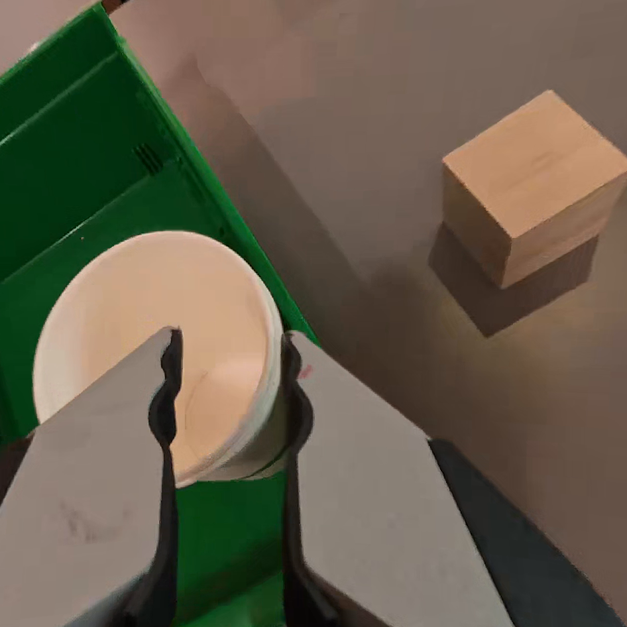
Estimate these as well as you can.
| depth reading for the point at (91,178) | 338 mm |
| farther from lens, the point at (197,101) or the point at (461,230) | the point at (197,101) |
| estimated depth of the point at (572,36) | 330 mm |
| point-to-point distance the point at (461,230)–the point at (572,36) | 130 mm |
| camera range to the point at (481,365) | 269 mm |
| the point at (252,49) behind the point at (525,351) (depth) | 117 mm |
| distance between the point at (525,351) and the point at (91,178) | 272 mm |
